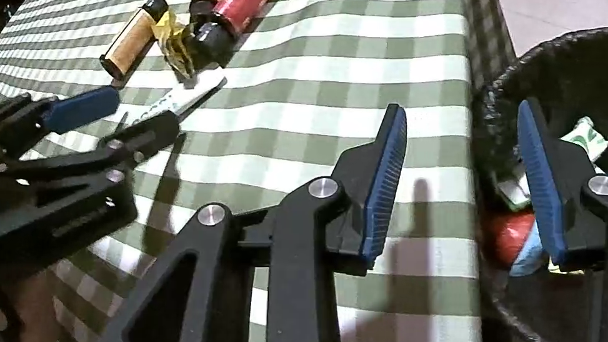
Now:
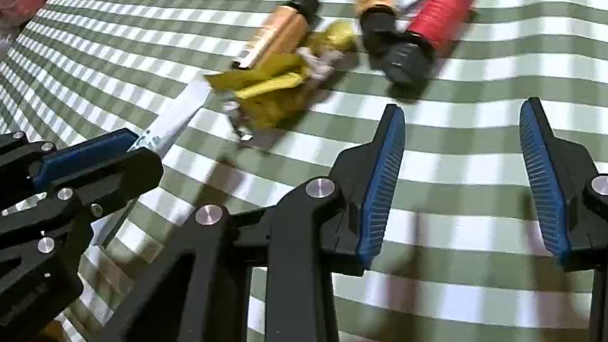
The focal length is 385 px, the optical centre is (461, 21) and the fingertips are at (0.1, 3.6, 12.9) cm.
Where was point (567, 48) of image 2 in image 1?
[338, 9]
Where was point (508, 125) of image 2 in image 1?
[270, 80]
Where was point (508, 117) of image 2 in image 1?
[273, 74]
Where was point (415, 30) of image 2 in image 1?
[218, 12]
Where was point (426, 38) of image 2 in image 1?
[226, 17]
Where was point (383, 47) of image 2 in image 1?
[203, 30]
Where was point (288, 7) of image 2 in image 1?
[142, 10]
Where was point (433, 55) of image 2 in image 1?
[233, 31]
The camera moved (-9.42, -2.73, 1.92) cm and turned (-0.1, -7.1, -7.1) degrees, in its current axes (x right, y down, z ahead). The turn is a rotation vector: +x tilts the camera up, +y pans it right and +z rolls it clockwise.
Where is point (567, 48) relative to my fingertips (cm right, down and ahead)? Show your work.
Match in image 1: (338, 9)
Lens distortion: small
Without the rotation = (338, 9) rotated by (0.1, 7.1, 7.1) degrees = (391, -3)
Disparity in x = 391 − 567 = -176 px
Pixels from centre = 391 − 461 = -70 px
Depth = (focal length × move right − pixels from centre × move ahead) ÷ disparity = (385 × (-9.42) − (-70) × 1.92) ÷ (-176) = (-3626.7 − (-134.4)) ÷ (-176) = -3492.3 ÷ (-176) = 19.8 cm
Right of the camera = (x − centre x) × depth ÷ focal length = (567 − 461) × 19.8 ÷ 385 = 5.5 cm
Down from the camera = (y − centre y) × depth ÷ focal length = (48 − 21) × 19.8 ÷ 385 = 1.4 cm
From the fingertips = (right, down, depth) − fingertips = (5.5, 1.4, 19.8) − (0.1, 3.6, 12.9) = (5.4, -2.2, 6.9) cm
Would closing now pinch that exact spot? no
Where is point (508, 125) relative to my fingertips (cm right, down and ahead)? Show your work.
Match in image 1: (270, 80)
Lens distortion: too large to triangulate
Estimated depth ≈ 16.2 cm
Right of the camera ≈ 2.1 cm
Down from the camera ≈ 4.5 cm
From the fingertips = (right, down, depth) − fingertips = (2.1, 4.5, 16.2) − (0.1, 3.6, 12.9) = (2.0, 0.9, 3.3) cm
Would closing now pinch that exact spot? no
